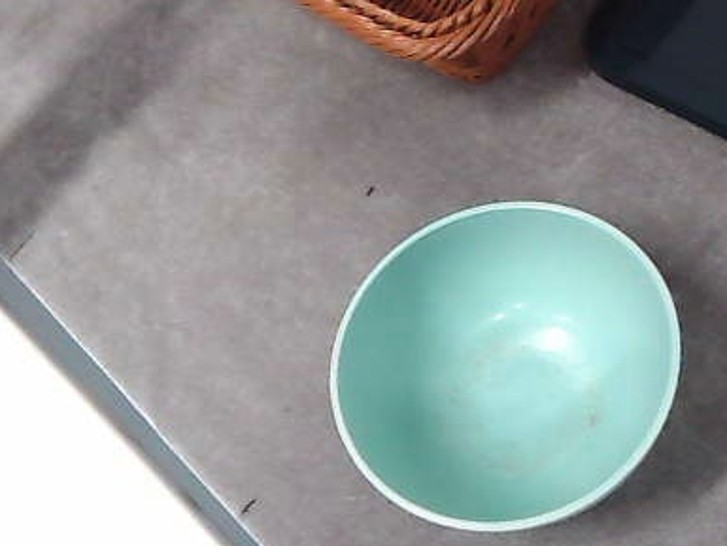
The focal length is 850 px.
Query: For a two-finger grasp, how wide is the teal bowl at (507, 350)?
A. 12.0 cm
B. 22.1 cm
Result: A. 12.0 cm
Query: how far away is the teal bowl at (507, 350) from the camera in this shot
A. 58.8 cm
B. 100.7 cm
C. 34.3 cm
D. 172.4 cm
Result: C. 34.3 cm
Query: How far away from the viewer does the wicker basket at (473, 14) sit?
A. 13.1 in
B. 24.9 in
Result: A. 13.1 in
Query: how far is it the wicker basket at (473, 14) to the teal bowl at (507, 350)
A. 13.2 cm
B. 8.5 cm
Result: A. 13.2 cm
